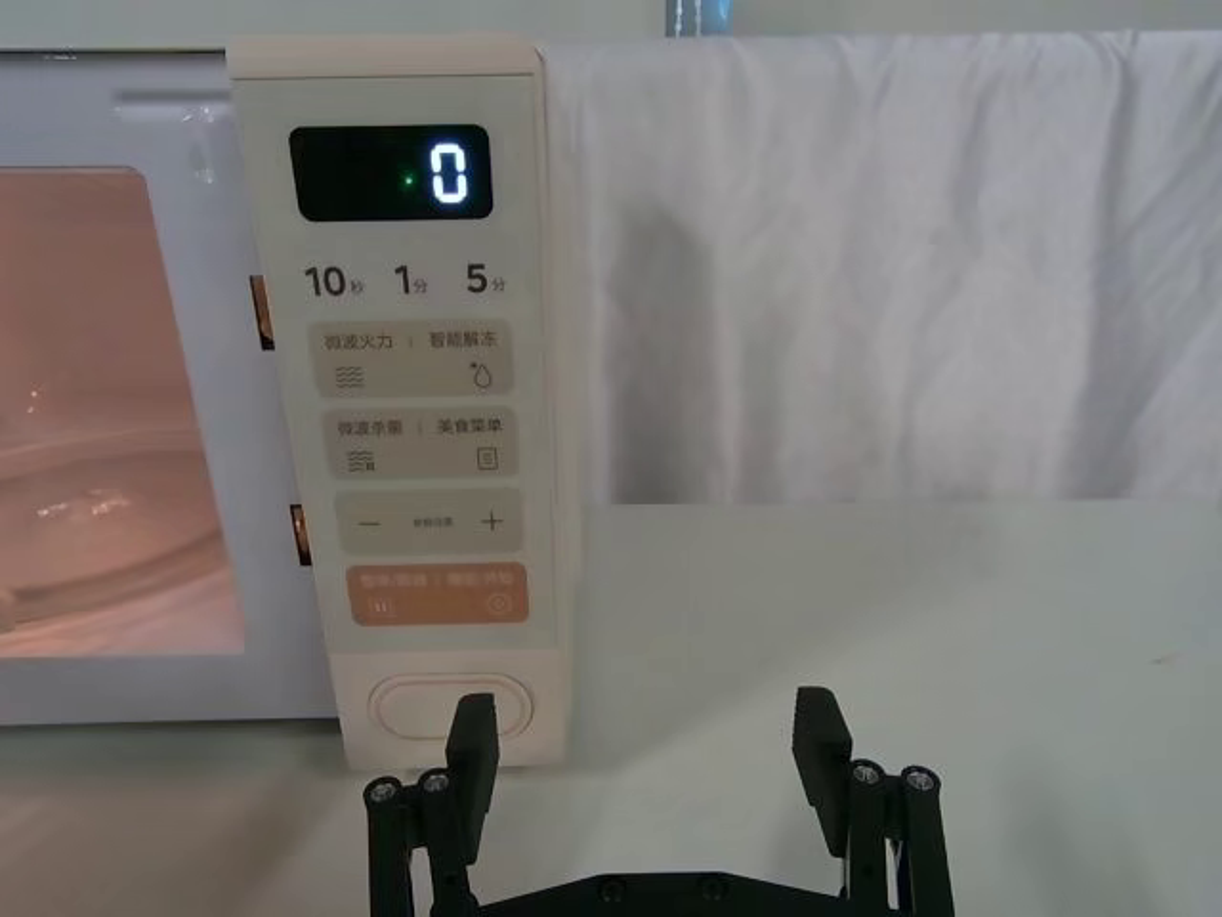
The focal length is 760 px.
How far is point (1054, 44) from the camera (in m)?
0.483
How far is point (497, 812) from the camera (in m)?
0.274
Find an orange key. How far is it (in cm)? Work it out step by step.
Position in the image: (436, 598)
Edge pixels: (348, 596), (528, 592)
Span in the image = √((528 - 348)² + (596 - 592)²) = 180 px
True span ≈ 5.9 cm
Depth = focal length × true span / span in the image = 760 × 5.9 / 180 = 24.9 cm
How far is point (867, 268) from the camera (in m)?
0.544
